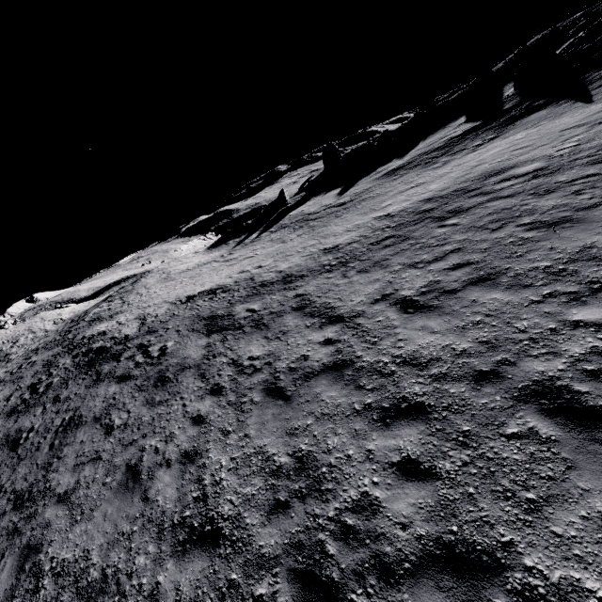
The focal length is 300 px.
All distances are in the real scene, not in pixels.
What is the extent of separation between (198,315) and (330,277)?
7527 mm

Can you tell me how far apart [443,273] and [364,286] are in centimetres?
253

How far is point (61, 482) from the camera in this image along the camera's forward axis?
340 inches

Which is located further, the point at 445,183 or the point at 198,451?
the point at 445,183

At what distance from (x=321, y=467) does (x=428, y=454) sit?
1.82 m

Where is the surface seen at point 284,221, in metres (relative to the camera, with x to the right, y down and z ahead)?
(-1.82, -8.78, 33.25)

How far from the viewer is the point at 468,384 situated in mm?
5113

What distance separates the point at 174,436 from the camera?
800 cm

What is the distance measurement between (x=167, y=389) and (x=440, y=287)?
9.24 metres

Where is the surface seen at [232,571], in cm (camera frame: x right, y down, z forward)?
(-103, 410, 457)

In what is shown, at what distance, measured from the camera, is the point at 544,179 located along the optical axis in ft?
33.6

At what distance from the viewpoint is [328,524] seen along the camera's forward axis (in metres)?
4.43

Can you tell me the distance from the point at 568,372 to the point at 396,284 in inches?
201

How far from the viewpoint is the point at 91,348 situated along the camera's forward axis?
18.1 meters

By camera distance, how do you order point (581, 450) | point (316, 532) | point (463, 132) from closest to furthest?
point (581, 450) → point (316, 532) → point (463, 132)

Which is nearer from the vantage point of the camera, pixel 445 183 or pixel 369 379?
pixel 369 379

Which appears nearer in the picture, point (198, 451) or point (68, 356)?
point (198, 451)

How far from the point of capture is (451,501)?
389cm

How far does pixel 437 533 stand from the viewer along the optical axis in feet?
12.1

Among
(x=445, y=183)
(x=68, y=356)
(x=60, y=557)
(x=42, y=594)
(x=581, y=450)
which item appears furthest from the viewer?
(x=68, y=356)

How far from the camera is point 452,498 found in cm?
392

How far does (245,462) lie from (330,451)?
194 cm

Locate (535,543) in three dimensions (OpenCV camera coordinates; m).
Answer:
(2.50, 2.58, 3.21)
